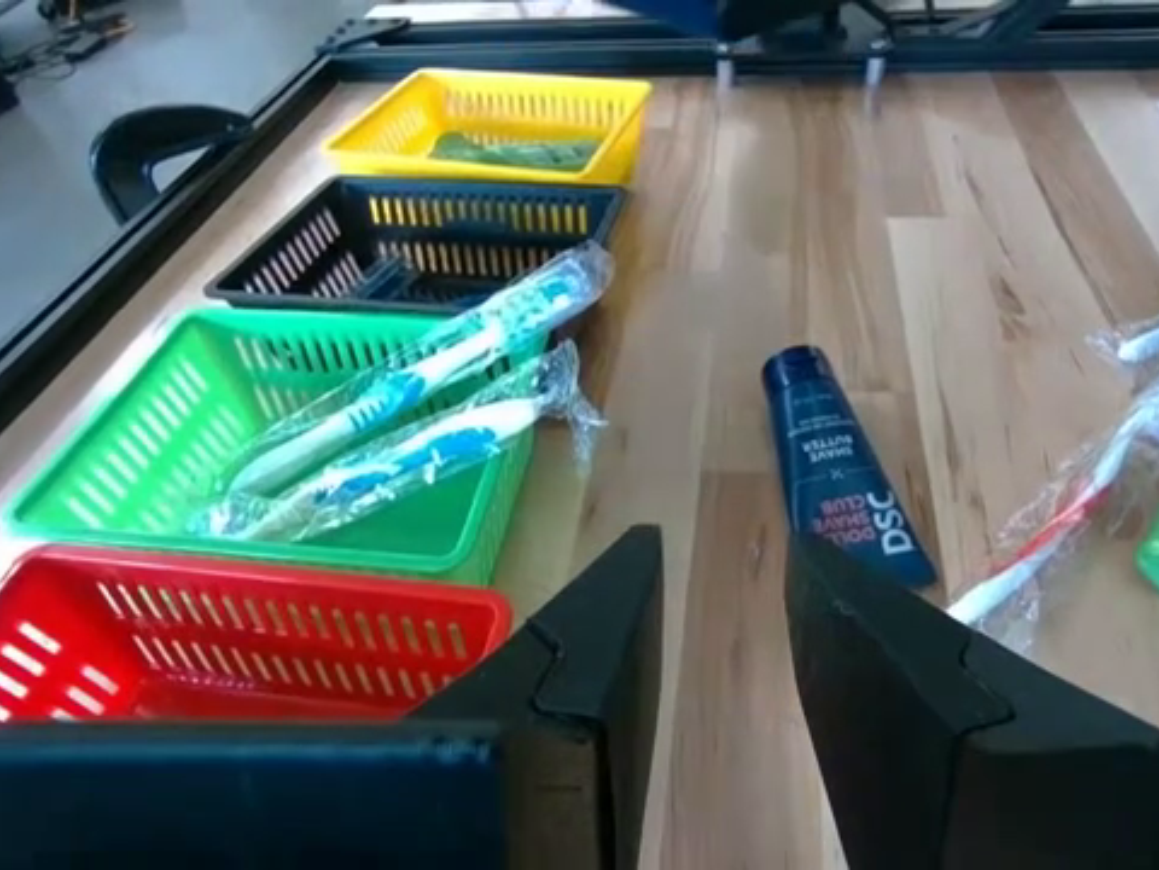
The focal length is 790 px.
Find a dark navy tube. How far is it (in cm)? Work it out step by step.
Location: (846, 506)
Edges: (787, 503), (875, 458)
Size in the image = √((875 - 787)² + (503 - 458)²) = 99 px
True size ≈ 3.6 cm
Depth = focal length · true size / size in the image = 790 · 3.6 / 99 = 28.7 cm
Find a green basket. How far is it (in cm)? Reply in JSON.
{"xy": [245, 363], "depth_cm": 31.3}
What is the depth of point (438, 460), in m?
0.241
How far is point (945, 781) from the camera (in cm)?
6.1
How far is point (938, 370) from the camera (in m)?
0.341
